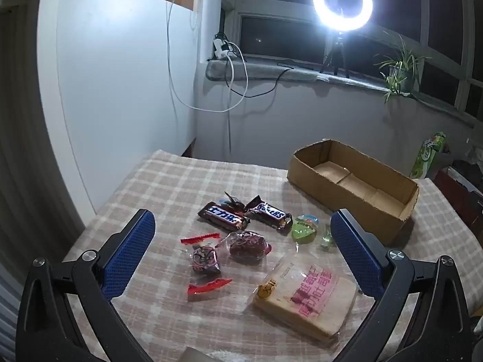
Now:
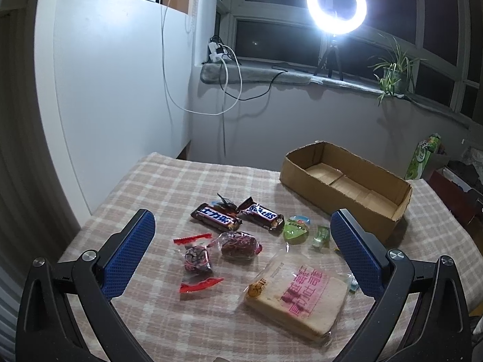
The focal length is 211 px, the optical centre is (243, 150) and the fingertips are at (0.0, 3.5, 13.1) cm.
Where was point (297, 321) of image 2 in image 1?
[306, 322]
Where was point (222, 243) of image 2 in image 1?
[231, 243]
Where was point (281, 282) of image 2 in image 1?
[291, 283]
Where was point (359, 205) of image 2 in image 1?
[367, 204]
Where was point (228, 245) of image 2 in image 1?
[237, 245]
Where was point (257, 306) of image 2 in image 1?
[266, 307]
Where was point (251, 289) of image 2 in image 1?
[261, 290]
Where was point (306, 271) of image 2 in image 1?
[315, 272]
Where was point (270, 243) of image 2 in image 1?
[278, 242]
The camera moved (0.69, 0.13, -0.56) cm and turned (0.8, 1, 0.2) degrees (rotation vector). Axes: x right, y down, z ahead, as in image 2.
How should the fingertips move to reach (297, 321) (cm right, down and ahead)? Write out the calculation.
In image 1: (306, 322)
Lens distortion: too large to triangulate
Depth ≈ 16.0 cm
Right of the camera ≈ 5.6 cm
Down from the camera ≈ 17.9 cm
Offset = (right, down, depth) - fingertips = (5.6, 17.9, 16.0) - (0.0, 3.5, 13.1) = (5.6, 14.4, 2.9) cm
Between the fingers? no
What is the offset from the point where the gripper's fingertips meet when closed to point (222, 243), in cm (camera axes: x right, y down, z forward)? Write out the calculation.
In image 1: (231, 243)
Lens distortion: small
With the camera's turn undone = (231, 243) rotated by (-0.8, -1, -0.2) degrees = (228, 247)
Parallax in x = 228 - 222 = 6 px, too small to triangulate
Depth ≈ 27.0 cm
Right of the camera ≈ -2.8 cm
Down from the camera ≈ 12.9 cm
Offset = (right, down, depth) - fingertips = (-2.8, 12.9, 27.0) - (0.0, 3.5, 13.1) = (-2.8, 9.4, 13.9) cm
Between the fingers? no
